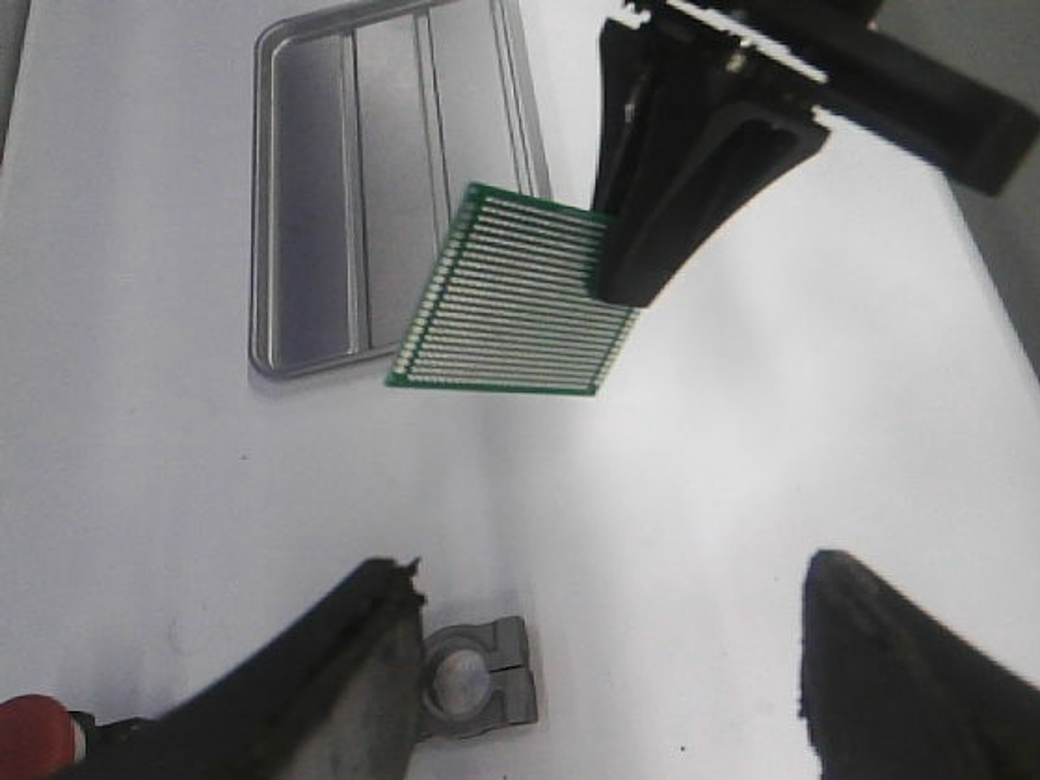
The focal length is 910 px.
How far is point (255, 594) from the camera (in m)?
0.383
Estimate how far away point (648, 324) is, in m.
0.405
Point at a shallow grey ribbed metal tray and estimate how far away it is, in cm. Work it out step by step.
Location: (391, 103)
Endpoints: (255, 188), (547, 188)
Size in the image = 547 - 255 = 292 px
Real size: about 15.5 cm
Depth = focal length * real size / size in the image = 910 * 15.5 / 292 = 48.3 cm
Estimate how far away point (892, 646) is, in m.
0.092
